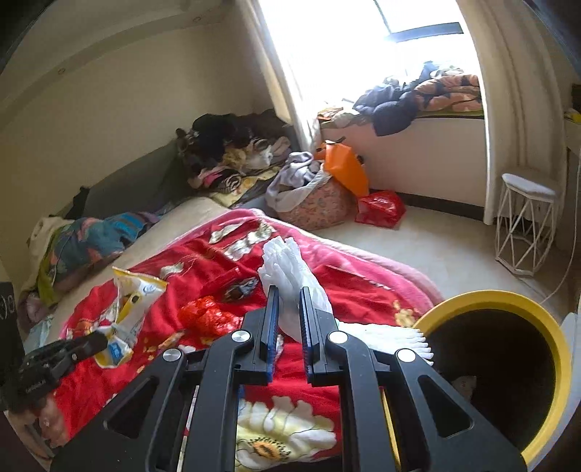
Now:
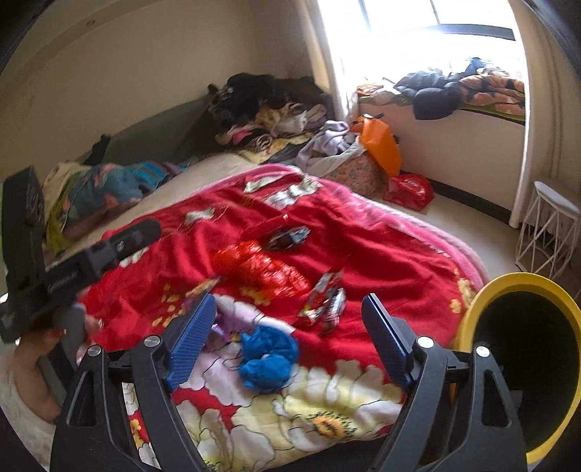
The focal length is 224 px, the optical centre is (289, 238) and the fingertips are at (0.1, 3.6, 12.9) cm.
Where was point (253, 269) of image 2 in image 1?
[208, 322]
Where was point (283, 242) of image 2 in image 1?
[235, 294]
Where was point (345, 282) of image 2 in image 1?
[283, 329]
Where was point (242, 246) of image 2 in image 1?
[199, 302]
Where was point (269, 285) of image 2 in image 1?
[222, 335]
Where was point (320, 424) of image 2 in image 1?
[259, 447]
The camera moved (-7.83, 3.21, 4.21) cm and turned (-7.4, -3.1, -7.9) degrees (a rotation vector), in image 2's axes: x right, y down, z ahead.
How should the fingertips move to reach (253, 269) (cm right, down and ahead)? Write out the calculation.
Same point in image 1: (208, 322)
Lens distortion: too large to triangulate
Depth by eye ≈ 30.7 cm
Right of the camera = (x - centre x) * depth / focal length = (253 - 289) * 30.7 / 224 = -4.9 cm
Down from the camera = (y - centre y) * depth / focal length = (269 - 238) * 30.7 / 224 = 4.2 cm
Offset = (right, down, depth) - fingertips = (-4.9, 4.2, 30.7) - (0.1, 3.6, 12.9) = (-5.0, 0.6, 17.8) cm
Between the fingers? no
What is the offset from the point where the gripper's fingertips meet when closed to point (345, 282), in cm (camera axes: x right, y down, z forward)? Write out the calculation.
Same point in image 1: (283, 329)
Lens distortion: small
With the camera's turn undone = (283, 329) rotated by (7.4, 3.1, 7.9) degrees = (285, 296)
Parallax in x = 285 - 345 = -60 px
Pixels from centre = 285 - 289 = -4 px
Depth = (focal length * move right - pixels from centre * move ahead) / parallax = (224 * (-7.83) - (-4) * 4.21) / (-60) = (-1753.92 - (-16.84)) / (-60) = -1737.08 / (-60) = 29.0 cm
Right of the camera ≈ 7.7 cm
Down from the camera ≈ 5.9 cm
Offset = (right, down, depth) - fingertips = (7.7, 5.9, 29.0) - (0.1, 3.6, 12.9) = (7.6, 2.3, 16.1) cm
Between the fingers? no
